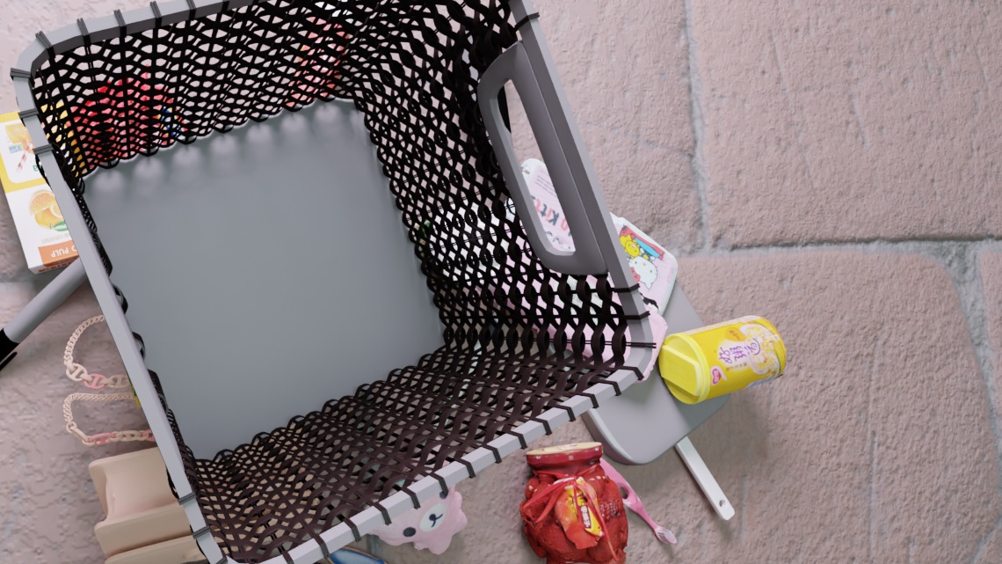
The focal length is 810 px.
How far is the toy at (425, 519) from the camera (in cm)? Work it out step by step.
Endpoints: (380, 539), (461, 493)
True size: about 7.9 cm
Size in pixels = sqrt((461 - 380)^2 + (539 - 493)^2) = 93 px
Distance from the camera = focal length * true size / size in pixels = 810 * 7.9 / 93 = 68.8 cm
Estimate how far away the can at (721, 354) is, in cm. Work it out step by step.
Endpoints: (659, 374), (784, 344)
True size: about 12.3 cm
Size in pixels = sqrt((784 - 659)^2 + (374 - 344)^2) = 129 px
Distance from the camera = focal length * true size / size in pixels = 810 * 12.3 / 129 = 77.2 cm
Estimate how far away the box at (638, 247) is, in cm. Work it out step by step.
Endpoints: (521, 163), (658, 354)
True size: about 22.2 cm
Size in pixels = sqrt((658 - 521)^2 + (354 - 163)^2) = 235 px
Distance from the camera = focal length * true size / size in pixels = 810 * 22.2 / 235 = 76.5 cm
